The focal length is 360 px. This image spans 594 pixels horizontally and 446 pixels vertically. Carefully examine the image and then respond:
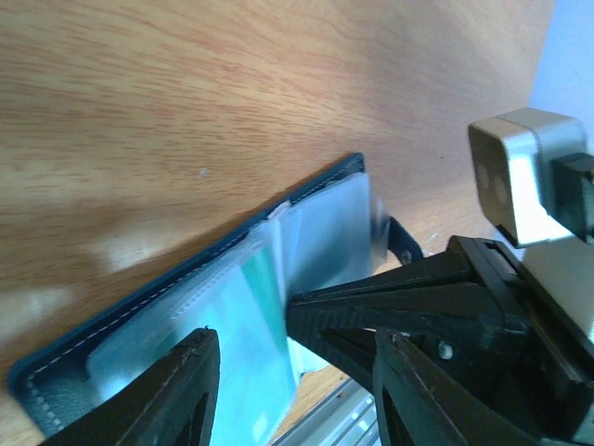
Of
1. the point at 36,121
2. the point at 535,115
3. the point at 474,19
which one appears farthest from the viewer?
the point at 474,19

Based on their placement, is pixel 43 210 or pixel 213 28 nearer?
pixel 43 210

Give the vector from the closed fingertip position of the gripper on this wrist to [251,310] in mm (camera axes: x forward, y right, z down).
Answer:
(33, -15, -2)

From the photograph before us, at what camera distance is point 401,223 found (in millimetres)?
258

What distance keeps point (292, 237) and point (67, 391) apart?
90 millimetres

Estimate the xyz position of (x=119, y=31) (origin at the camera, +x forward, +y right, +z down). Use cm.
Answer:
(8.4, -4.1, -4.4)

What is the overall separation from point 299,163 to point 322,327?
0.067m

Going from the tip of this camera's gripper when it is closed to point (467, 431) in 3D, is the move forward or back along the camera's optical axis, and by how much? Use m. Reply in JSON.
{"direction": "back", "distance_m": 0.043}

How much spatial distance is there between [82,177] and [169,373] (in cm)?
5.0

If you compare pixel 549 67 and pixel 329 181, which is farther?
pixel 549 67

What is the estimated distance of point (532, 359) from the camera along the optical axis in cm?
12.0

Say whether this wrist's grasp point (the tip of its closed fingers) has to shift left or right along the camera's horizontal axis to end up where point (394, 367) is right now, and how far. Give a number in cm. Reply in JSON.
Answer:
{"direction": "right", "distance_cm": 2.2}

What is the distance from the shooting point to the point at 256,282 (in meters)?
0.129

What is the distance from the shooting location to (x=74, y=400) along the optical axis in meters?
0.093

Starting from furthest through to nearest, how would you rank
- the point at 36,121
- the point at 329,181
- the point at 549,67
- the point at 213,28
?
the point at 549,67, the point at 329,181, the point at 213,28, the point at 36,121

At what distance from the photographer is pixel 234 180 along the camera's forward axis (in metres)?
0.123

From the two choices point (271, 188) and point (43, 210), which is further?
point (271, 188)

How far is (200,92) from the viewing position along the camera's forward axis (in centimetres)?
10.4

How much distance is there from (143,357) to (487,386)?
116 millimetres

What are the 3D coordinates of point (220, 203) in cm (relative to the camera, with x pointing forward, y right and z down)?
(12.1, -2.4, -0.5)

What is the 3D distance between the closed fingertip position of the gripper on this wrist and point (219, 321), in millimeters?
31

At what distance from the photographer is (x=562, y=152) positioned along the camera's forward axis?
4.25 inches

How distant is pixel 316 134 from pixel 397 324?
82 mm

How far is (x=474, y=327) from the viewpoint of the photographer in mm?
120

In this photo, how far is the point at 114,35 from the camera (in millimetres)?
83

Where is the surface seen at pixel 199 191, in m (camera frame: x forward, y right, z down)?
(0.113, -0.030, -0.009)

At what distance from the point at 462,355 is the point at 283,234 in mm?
78
